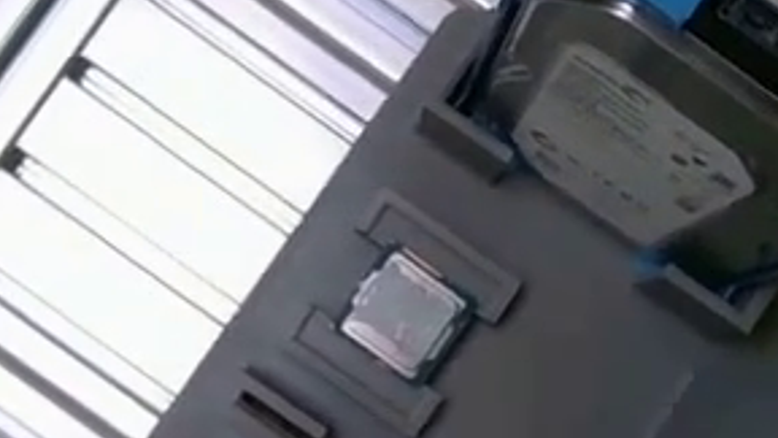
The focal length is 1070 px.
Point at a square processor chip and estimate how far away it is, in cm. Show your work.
Location: (409, 317)
Edges: (363, 284), (446, 344)
Span in the image = √((446 − 363)² + (344 − 284)²) = 102 px
True span ≈ 3.4 cm
Depth = focal length × true span ÷ span in the image = 1070 × 3.4 ÷ 102 = 35.7 cm
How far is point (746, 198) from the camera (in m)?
0.27
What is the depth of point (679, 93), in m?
0.24
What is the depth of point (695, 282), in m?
0.33
